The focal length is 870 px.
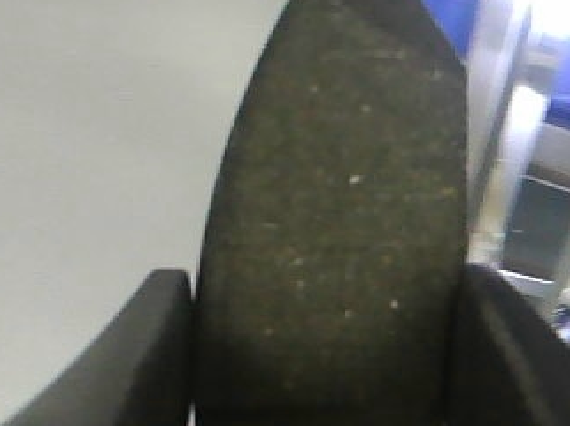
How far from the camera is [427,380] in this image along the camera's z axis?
4.60 inches

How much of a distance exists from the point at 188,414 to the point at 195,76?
164.9 centimetres

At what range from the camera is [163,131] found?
5.336 feet

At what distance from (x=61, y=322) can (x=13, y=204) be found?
25.8cm

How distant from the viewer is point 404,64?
0.112m

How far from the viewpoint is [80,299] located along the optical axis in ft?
4.498

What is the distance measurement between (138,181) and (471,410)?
1.461 meters

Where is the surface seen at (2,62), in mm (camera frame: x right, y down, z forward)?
(-554, -296, 1721)

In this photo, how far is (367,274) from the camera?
11.5cm

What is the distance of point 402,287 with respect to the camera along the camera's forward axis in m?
0.115

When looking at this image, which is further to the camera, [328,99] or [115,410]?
[328,99]

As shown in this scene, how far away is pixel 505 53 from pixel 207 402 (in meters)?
0.997

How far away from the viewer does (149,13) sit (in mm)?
1862

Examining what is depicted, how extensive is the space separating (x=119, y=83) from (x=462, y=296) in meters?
1.650

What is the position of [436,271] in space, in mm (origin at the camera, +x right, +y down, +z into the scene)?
(20, 8, 115)

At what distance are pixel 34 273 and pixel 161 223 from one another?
212 millimetres

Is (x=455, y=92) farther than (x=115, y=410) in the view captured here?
Yes

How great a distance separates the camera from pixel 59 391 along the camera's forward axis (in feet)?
0.304

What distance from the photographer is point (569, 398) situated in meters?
0.088

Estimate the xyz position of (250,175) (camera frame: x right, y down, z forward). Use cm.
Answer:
(-0.5, -0.5, 11.3)

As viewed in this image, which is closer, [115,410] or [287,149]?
[115,410]
